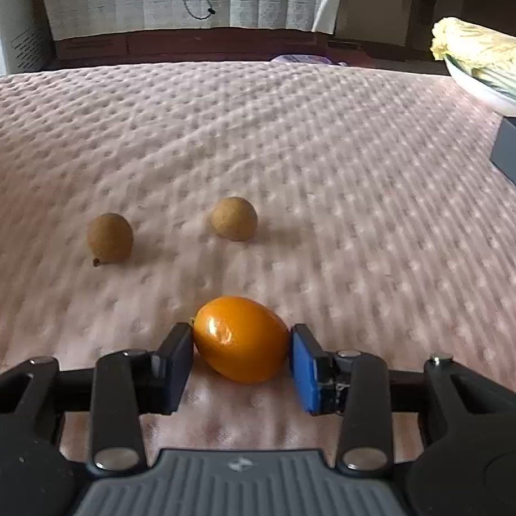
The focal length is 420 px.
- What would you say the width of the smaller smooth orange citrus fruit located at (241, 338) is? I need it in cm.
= 3.6
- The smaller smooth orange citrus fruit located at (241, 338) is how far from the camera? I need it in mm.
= 142
